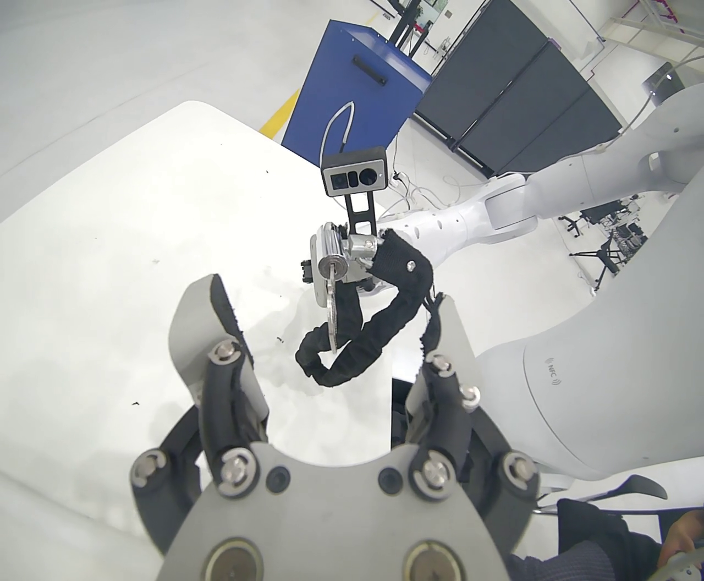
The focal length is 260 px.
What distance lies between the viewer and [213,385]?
7.7 cm

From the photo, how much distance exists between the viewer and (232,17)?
260.8cm

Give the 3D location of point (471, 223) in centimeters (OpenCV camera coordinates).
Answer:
(23.4, -12.4, 45.0)

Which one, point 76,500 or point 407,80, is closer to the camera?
point 76,500

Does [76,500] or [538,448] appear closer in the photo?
[76,500]

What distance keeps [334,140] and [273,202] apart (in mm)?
724

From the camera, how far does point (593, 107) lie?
9.534ft

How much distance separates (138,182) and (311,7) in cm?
559.8

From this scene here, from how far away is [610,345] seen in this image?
28.6 centimetres

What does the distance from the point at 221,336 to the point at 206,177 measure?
0.514 m

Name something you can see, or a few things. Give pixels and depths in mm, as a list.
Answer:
- coarse black woven fabric sleeve [379, 323]: 218 mm

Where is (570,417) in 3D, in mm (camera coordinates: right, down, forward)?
(296, 155, 314)

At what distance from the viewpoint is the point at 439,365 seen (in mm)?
89

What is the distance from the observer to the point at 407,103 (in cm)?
95.2

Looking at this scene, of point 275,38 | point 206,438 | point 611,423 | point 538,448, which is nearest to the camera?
point 206,438

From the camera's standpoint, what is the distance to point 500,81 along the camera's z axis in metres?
2.978

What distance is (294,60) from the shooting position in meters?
2.732

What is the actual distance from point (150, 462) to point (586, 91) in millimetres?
4782
